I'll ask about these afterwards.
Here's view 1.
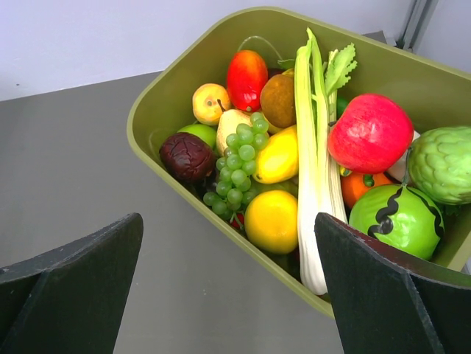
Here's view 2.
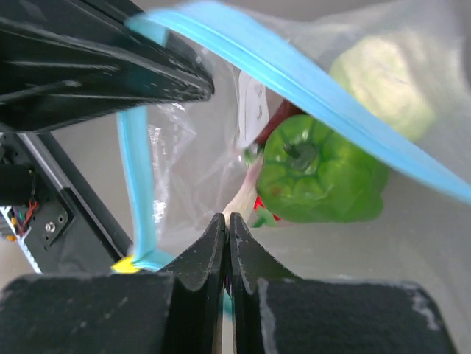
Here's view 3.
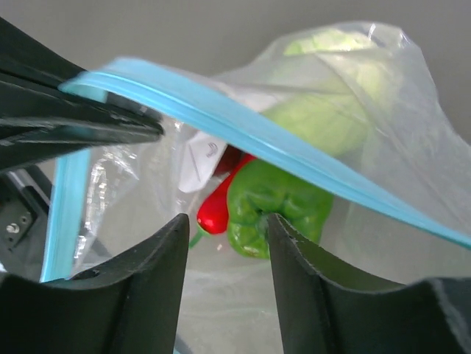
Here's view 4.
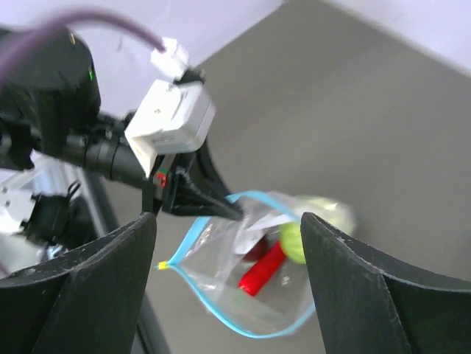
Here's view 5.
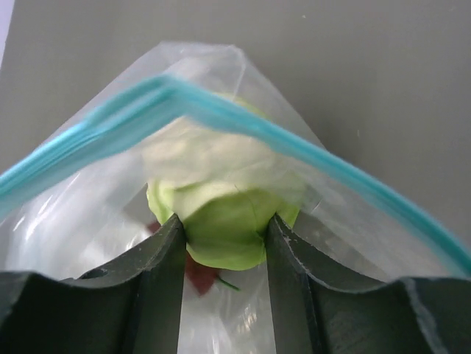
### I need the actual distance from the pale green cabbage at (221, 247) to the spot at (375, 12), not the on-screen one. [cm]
18.1 cm

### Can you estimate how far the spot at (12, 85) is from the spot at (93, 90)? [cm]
The distance is about 21.2 cm.

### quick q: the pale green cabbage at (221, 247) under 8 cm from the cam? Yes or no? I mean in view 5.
No.

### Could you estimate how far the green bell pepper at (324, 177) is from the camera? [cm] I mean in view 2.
Its depth is about 17.3 cm.

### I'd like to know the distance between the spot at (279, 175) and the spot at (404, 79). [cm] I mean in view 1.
About 17.7 cm apart.

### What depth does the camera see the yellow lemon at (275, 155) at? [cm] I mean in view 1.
Its depth is about 34.1 cm.

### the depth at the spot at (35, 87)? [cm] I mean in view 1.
67.9 cm.

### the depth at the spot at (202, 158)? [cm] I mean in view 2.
I'd say 33.0 cm.

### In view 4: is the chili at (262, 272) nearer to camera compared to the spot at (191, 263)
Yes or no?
No.

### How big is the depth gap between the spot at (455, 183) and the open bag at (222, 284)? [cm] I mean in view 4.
Approximately 6.4 cm.

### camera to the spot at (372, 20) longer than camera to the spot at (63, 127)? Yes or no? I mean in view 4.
Yes.

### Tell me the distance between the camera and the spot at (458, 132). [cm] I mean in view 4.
It's 46.5 cm away.

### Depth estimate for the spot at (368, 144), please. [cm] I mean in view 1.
The spot at (368, 144) sits about 26.4 cm away.

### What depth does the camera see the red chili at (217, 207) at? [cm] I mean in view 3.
Looks like 24.2 cm.

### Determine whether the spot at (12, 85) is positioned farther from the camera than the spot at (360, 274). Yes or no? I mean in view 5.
Yes.

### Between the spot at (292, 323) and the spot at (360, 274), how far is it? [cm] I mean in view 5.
I'd say 2.8 cm.

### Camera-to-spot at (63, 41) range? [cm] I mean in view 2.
Close to 7.9 cm.

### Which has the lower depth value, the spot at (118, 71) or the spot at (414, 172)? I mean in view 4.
the spot at (414, 172)

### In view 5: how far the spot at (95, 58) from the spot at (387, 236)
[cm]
Looks like 35.4 cm.

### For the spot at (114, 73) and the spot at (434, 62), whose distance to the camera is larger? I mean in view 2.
The spot at (434, 62), by depth.

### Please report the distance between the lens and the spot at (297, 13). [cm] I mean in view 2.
It's 29.9 cm away.

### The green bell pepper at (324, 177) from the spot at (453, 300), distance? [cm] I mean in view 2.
Approximately 18.7 cm.

